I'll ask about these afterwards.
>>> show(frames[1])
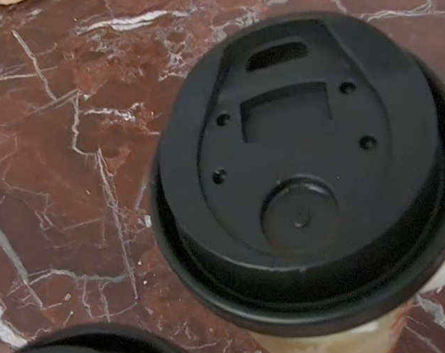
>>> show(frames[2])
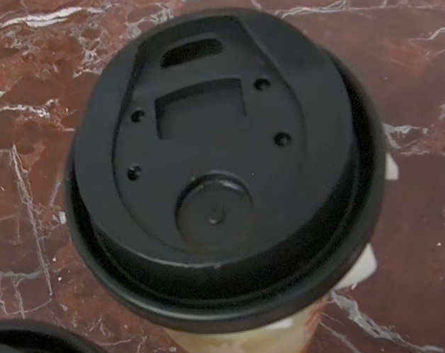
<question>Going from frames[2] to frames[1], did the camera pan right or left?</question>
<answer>Left</answer>
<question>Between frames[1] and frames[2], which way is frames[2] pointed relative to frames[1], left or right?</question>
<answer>Right</answer>
